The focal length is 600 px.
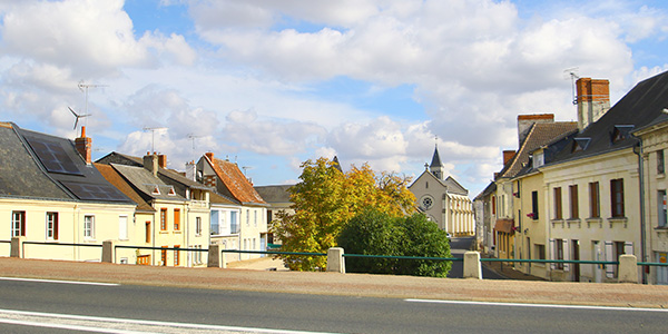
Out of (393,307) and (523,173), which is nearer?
(393,307)

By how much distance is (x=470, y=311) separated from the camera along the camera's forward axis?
37.4 ft

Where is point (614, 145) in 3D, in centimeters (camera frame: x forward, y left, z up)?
(2623, -1222, 95)

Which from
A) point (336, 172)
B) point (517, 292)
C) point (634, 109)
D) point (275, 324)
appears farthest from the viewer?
point (336, 172)

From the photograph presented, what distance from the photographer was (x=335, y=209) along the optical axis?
109ft

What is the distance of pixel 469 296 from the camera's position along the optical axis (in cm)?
1337

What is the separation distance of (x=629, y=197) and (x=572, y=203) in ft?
19.3

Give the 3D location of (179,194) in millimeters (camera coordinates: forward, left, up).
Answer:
(46844, 12012, -2125)

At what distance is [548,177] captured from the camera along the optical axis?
109 ft

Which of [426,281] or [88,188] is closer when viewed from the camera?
[426,281]

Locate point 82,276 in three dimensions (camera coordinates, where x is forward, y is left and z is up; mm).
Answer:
(16578, 6921, -3023)

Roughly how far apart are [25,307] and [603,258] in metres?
23.9

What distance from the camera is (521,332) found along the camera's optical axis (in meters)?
9.55

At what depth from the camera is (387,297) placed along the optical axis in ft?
43.6

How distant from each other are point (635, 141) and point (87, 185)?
1164 inches

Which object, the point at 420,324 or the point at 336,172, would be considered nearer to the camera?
the point at 420,324

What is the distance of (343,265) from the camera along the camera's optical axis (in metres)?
18.4

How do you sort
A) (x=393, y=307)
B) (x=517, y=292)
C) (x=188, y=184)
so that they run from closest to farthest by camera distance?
(x=393, y=307) < (x=517, y=292) < (x=188, y=184)

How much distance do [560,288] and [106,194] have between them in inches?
1153

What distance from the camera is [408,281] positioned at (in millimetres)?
16234

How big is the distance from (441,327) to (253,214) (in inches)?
2074

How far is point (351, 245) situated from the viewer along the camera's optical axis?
2531 centimetres

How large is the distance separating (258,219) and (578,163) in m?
39.8
